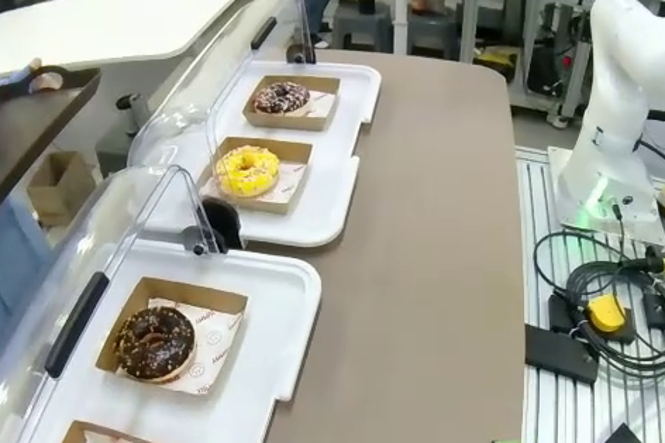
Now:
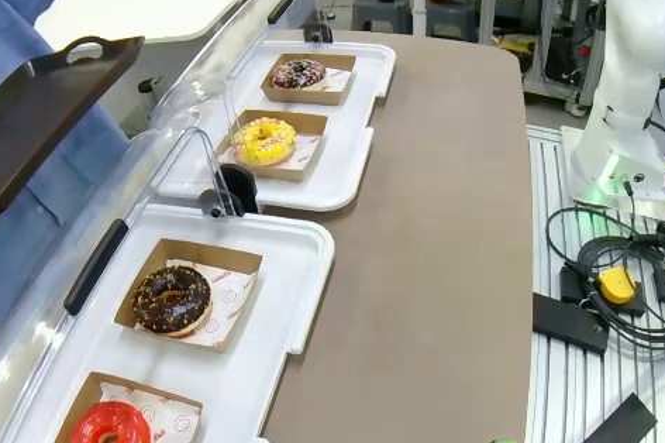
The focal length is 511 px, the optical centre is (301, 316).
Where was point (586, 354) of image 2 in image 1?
[576, 385]
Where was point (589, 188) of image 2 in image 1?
[577, 212]
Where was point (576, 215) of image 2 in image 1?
[564, 240]
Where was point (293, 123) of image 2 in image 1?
[277, 151]
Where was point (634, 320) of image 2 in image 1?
[624, 349]
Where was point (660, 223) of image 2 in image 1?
[648, 246]
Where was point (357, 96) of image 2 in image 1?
[342, 122]
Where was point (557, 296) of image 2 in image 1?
[546, 326]
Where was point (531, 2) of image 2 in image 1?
[513, 13]
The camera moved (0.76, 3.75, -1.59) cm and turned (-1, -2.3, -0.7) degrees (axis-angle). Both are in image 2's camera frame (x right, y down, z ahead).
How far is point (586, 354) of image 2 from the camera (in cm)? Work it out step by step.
Match in image 1: (576, 385)
Lens distortion: too large to triangulate
Depth ≈ 66.8 cm
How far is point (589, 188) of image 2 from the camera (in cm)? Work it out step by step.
Match in image 1: (577, 212)
Lens distortion: too large to triangulate
Depth ≈ 83.0 cm
